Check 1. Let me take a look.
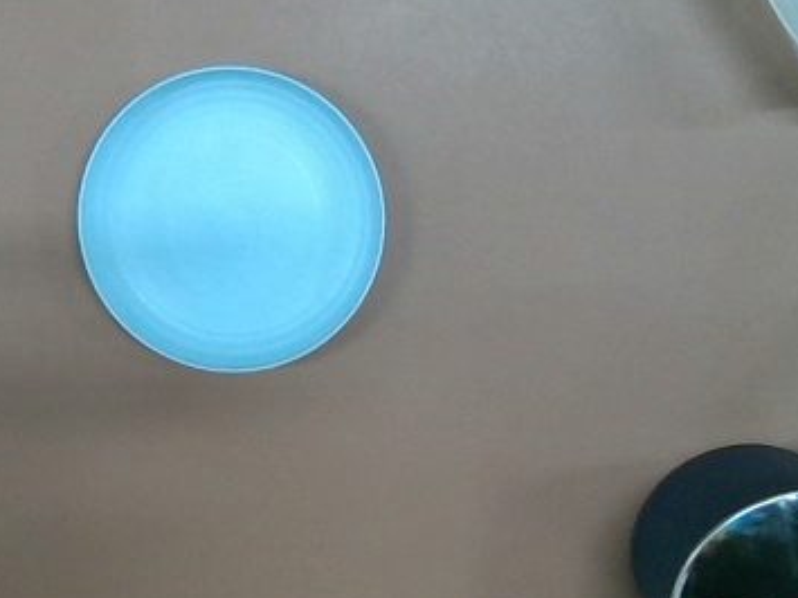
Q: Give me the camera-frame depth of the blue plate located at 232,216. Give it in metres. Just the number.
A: 0.585
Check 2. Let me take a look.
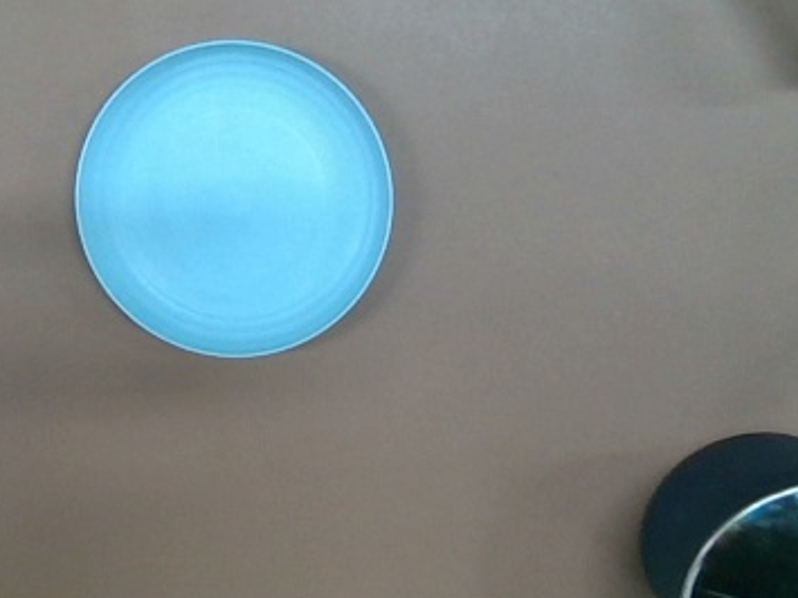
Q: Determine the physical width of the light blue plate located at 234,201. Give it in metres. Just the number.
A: 0.205
